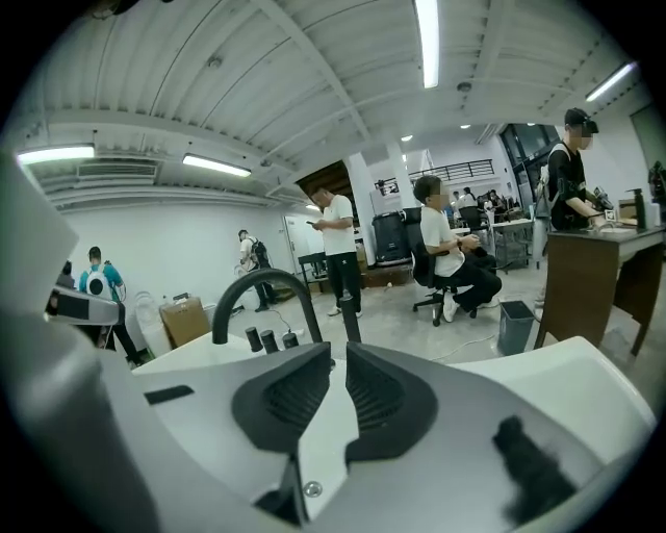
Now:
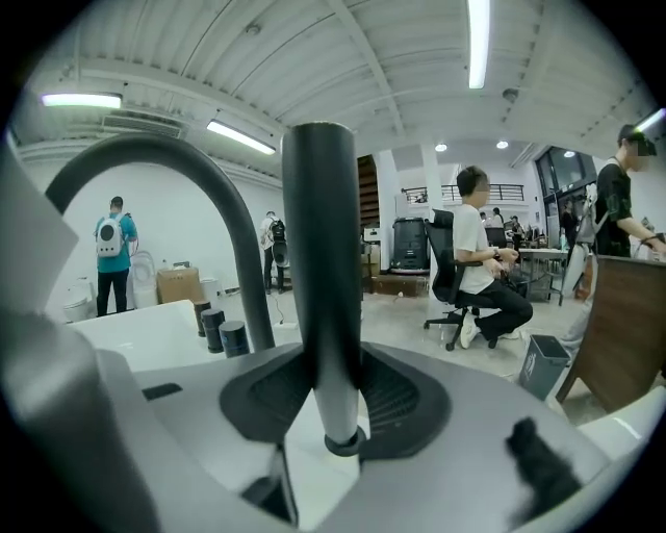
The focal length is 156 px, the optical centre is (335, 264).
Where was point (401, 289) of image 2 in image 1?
[389, 280]
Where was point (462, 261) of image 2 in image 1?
[432, 253]
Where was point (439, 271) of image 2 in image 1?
[416, 262]
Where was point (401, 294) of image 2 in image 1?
[390, 284]
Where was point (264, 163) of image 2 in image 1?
[240, 184]
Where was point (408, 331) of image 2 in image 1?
[400, 317]
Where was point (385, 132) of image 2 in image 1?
[351, 137]
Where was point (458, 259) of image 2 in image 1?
[428, 252]
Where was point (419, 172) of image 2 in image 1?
[388, 165]
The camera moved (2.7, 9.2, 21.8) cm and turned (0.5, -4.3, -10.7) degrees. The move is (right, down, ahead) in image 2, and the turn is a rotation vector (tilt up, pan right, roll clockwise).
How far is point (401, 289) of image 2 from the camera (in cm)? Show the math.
Same point in image 1: (389, 280)
Lens distortion: small
Corrected for the turn = (389, 280) rotated by (-0.5, 4.3, 10.7) degrees = (398, 293)
Parallax in y = 293 − 289 = 4 px, too small to triangulate
Depth by eye ≈ 251.7 cm
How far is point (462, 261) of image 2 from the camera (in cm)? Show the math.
Same point in image 1: (432, 253)
Lens distortion: too large to triangulate
Depth by eye ≈ 87.6 cm
